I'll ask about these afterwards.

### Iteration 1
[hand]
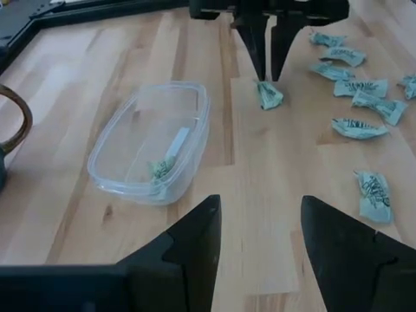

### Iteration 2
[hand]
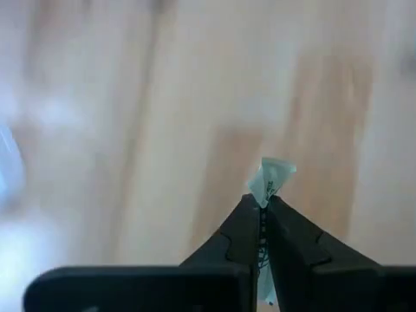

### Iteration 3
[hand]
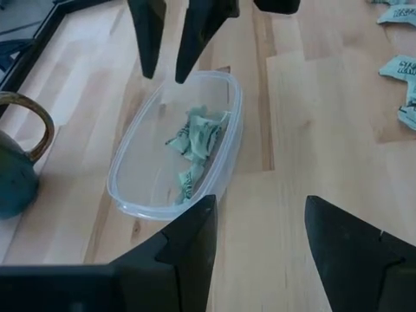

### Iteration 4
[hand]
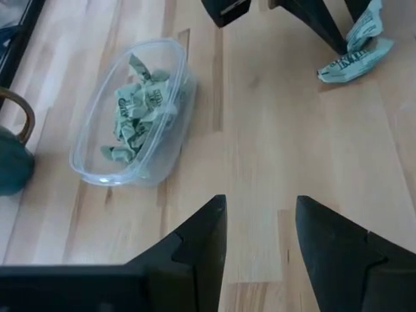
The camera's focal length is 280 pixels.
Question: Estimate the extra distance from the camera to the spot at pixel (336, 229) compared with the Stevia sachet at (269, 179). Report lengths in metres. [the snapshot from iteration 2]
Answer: 0.05 m.

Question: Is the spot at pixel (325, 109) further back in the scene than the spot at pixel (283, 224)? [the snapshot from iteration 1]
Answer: Yes.

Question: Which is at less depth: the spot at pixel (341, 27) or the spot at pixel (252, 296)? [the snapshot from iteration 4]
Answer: The spot at pixel (252, 296).

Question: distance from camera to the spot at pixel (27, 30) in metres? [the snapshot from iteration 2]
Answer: 0.25 m.

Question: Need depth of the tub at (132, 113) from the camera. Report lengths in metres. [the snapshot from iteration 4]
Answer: 0.25 m.

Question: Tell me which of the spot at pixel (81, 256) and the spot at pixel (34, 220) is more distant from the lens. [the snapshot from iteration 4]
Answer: The spot at pixel (34, 220).

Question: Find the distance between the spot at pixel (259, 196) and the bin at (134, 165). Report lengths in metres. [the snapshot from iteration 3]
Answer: 0.14 m.

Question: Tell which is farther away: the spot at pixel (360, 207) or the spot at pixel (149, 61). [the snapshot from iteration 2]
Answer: The spot at pixel (149, 61).

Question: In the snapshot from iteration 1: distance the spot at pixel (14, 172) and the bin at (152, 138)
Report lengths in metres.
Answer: 0.17 m.

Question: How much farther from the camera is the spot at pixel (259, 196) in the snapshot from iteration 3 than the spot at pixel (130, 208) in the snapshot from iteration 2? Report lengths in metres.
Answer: 0.04 m.

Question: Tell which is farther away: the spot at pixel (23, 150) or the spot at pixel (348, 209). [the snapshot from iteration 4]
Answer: The spot at pixel (23, 150).

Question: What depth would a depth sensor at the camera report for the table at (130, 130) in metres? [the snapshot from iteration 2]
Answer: 0.20 m.

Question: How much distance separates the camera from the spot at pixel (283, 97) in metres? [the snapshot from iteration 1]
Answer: 0.34 m.

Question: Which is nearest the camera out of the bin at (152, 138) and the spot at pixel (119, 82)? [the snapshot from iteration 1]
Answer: The bin at (152, 138).

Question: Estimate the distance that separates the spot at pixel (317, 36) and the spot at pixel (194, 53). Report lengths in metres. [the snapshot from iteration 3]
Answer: 0.19 m.

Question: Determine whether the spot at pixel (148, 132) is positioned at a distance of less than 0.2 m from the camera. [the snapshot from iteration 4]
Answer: No.

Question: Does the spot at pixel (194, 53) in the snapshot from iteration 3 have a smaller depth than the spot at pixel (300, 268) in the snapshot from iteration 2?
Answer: No.

